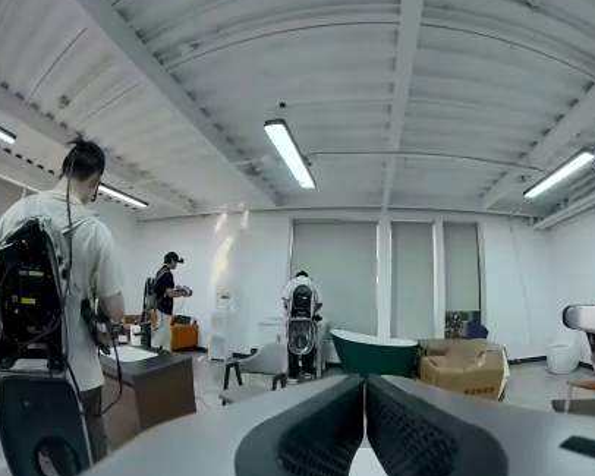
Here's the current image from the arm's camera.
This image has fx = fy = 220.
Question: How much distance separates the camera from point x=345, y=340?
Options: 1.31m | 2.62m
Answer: 2.62m

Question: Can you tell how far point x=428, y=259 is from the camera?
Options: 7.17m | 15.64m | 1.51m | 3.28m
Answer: 3.28m

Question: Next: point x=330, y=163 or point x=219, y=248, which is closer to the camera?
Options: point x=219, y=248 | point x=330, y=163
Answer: point x=330, y=163

